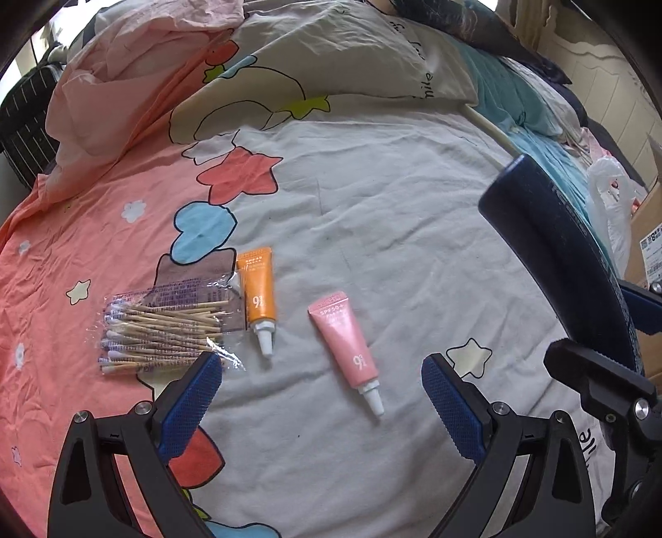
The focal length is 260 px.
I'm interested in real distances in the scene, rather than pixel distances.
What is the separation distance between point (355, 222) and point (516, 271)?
0.138m

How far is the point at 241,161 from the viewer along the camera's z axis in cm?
21.6

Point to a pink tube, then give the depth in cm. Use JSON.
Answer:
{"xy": [345, 342], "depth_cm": 13.5}

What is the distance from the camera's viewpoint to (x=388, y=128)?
9.69 inches

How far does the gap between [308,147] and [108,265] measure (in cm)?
21.7

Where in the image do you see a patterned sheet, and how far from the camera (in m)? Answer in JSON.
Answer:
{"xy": [372, 207], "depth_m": 0.187}

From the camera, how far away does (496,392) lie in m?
0.120

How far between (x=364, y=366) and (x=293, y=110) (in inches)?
11.55

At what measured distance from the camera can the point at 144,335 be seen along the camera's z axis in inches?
5.19

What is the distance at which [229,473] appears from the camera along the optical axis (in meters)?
0.106

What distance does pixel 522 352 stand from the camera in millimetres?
131

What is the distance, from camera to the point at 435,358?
4.00 inches

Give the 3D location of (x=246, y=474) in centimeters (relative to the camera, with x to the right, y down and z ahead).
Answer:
(-4.1, 10.4, 10.6)

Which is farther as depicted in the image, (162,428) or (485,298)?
(485,298)

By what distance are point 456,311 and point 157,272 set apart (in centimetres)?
21.3

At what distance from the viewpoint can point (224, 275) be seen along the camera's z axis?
0.161m

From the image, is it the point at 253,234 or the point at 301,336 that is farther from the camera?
the point at 253,234

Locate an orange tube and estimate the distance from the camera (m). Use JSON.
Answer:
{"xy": [258, 292], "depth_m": 0.148}

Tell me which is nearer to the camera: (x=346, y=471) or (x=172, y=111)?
(x=346, y=471)

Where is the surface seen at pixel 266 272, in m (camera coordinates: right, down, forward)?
(-0.034, -0.007, 0.157)
